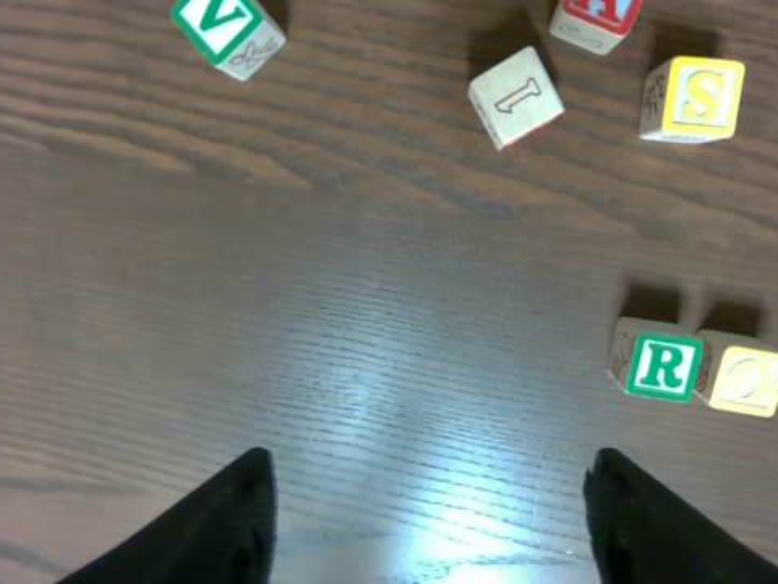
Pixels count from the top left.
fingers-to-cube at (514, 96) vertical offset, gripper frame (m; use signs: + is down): -0.05
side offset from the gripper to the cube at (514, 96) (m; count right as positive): +0.04
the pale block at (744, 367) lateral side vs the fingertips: right
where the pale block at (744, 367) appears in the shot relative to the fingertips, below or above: above
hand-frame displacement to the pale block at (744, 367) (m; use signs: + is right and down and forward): (+0.14, +0.06, +0.12)
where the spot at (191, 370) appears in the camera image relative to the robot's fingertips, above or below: above
